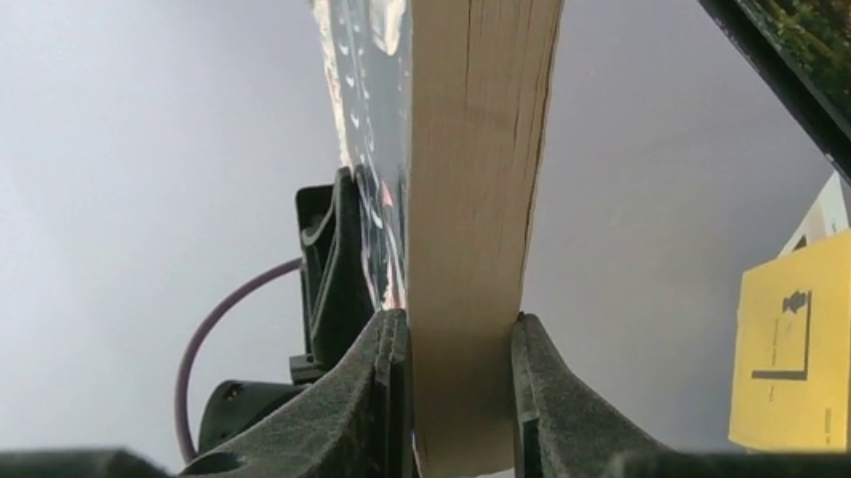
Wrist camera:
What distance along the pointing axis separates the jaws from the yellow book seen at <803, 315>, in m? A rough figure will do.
Around 0.18 m forward.
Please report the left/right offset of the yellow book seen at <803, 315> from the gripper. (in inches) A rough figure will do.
My estimate is 9 in right.
